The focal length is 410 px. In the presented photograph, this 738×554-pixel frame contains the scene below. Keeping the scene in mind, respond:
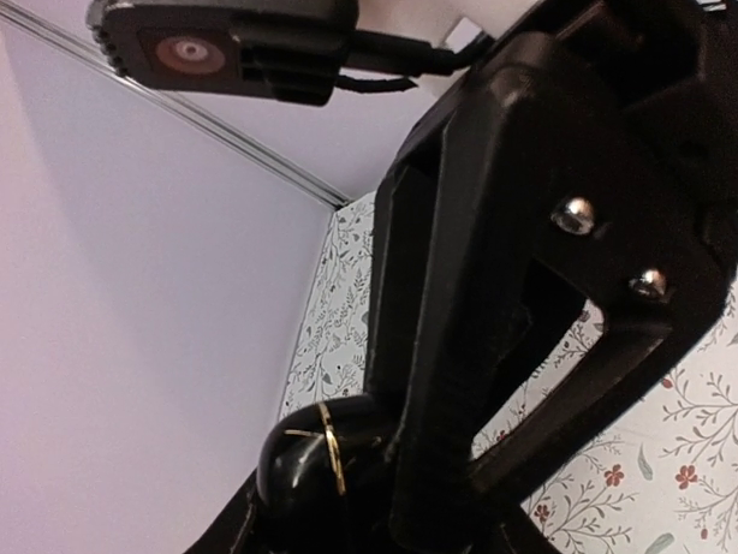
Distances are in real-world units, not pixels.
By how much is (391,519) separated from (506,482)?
0.85 inches

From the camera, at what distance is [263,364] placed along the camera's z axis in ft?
2.450

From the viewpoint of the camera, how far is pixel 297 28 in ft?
0.219

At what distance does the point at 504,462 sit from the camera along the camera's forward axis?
6.4 centimetres

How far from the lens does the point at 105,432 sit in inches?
21.09

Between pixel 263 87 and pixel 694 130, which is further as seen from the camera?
pixel 263 87

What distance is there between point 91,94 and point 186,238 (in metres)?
0.355

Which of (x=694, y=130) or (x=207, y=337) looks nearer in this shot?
(x=694, y=130)

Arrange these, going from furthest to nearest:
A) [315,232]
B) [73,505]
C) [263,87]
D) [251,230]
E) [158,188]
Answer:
[315,232] > [251,230] > [158,188] > [73,505] > [263,87]

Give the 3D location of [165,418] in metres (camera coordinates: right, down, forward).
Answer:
(-0.344, 0.239, 0.607)

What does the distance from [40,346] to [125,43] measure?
65.5cm

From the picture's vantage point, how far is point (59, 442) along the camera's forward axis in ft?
1.583

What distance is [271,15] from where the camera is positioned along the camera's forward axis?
63 millimetres

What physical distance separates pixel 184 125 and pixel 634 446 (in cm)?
87.3

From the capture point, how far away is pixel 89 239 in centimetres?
58.3

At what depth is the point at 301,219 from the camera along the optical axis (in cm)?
87.1

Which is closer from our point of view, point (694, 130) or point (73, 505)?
point (694, 130)

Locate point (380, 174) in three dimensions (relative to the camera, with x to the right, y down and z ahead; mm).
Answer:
(23, -210, 828)

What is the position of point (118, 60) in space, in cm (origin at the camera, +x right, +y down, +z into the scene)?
(-5.7, -4.9, 7.2)

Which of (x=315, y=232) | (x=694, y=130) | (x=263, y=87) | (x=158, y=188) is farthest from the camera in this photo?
(x=315, y=232)

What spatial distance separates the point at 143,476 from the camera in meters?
0.556

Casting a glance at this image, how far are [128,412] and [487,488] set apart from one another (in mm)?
681

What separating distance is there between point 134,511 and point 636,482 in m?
0.699
